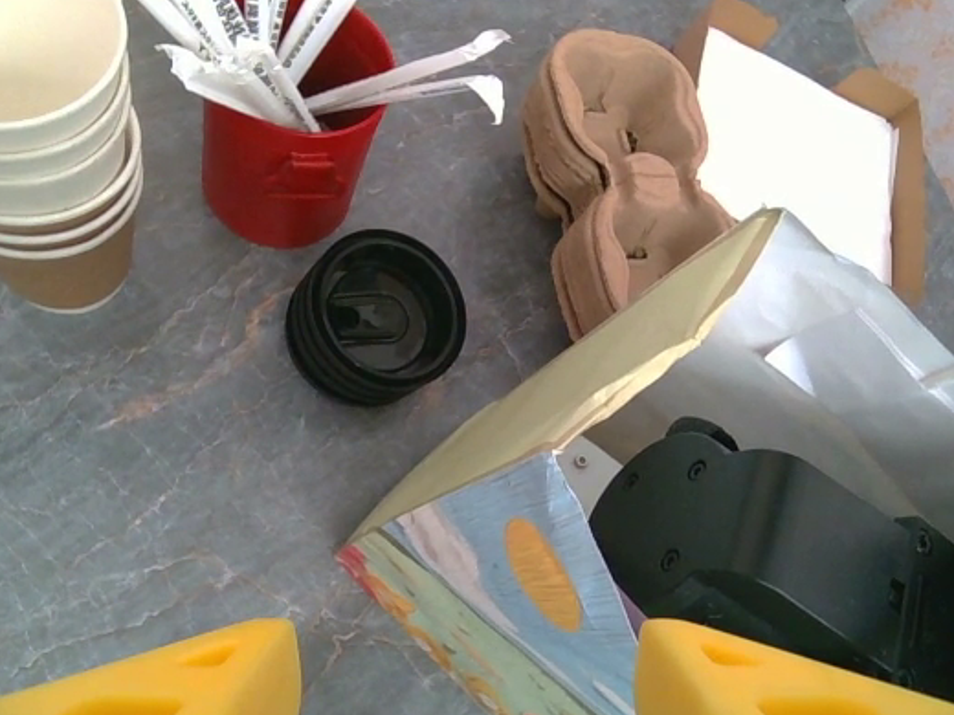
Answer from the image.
### If the photo is cropped starting at the upper edge, would the black lid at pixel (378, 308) be removed before the cup?
no

### Which side edge of the frame is the cup farthest from: right or left?
right

